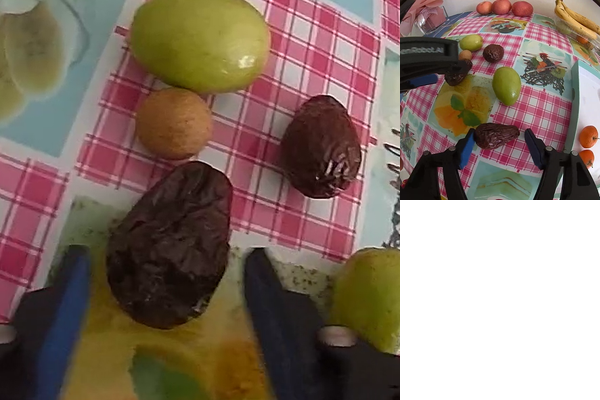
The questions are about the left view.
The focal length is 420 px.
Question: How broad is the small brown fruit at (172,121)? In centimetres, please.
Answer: 2.7 centimeters

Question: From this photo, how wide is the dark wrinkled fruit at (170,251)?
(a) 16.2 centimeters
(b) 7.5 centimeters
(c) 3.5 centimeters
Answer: (c) 3.5 centimeters

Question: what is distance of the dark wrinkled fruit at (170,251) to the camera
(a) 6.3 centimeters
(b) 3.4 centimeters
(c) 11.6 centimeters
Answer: (c) 11.6 centimeters

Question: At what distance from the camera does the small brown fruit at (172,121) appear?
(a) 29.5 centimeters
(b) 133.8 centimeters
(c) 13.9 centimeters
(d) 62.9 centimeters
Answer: (c) 13.9 centimeters

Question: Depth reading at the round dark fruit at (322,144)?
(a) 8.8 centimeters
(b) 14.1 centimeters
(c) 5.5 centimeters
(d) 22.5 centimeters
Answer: (b) 14.1 centimeters

